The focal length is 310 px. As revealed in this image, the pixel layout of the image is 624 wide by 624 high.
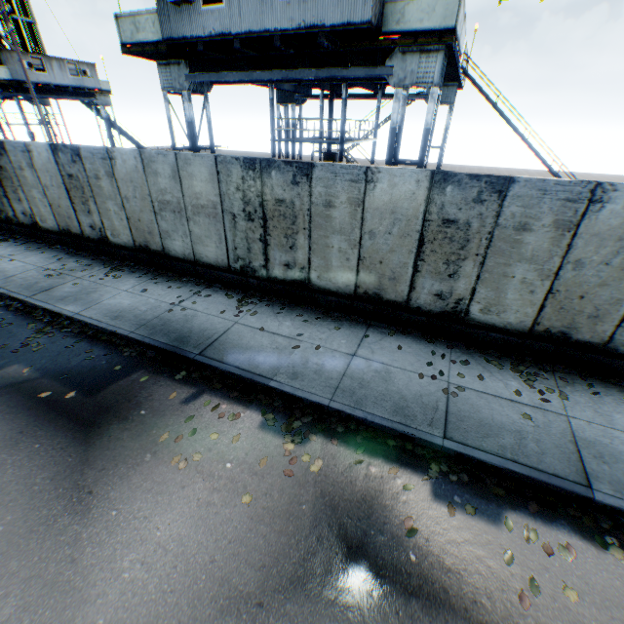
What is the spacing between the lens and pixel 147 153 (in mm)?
8086

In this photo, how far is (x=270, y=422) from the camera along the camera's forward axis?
527cm

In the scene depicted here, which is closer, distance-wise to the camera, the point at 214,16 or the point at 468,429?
the point at 468,429

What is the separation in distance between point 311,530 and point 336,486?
2.19ft

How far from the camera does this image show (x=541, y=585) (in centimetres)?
347

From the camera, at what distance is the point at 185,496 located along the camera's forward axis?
4203 millimetres

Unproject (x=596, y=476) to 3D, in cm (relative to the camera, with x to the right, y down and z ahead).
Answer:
(397, 230, 436)

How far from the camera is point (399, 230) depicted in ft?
21.1

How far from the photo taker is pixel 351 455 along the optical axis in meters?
4.77

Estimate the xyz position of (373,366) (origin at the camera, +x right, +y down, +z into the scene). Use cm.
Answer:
(124, 108, 625)

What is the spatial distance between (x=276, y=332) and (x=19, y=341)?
5740 mm

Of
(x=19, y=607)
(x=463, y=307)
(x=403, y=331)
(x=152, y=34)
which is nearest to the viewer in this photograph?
(x=19, y=607)

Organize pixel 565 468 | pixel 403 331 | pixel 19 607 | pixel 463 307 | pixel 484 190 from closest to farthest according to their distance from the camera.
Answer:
pixel 19 607, pixel 565 468, pixel 484 190, pixel 463 307, pixel 403 331

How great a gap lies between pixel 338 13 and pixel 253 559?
11.5 metres

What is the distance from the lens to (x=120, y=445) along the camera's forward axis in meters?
4.84

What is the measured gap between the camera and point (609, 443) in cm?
483

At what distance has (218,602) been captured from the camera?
3291 mm

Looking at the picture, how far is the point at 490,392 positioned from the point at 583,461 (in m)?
1.52

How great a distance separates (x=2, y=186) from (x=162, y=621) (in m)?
15.0

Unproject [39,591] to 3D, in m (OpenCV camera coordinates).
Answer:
(-2.91, 2.98, 3.33)

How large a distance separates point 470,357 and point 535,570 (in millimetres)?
3673

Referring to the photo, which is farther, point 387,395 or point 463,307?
point 463,307

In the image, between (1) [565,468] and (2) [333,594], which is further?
(1) [565,468]
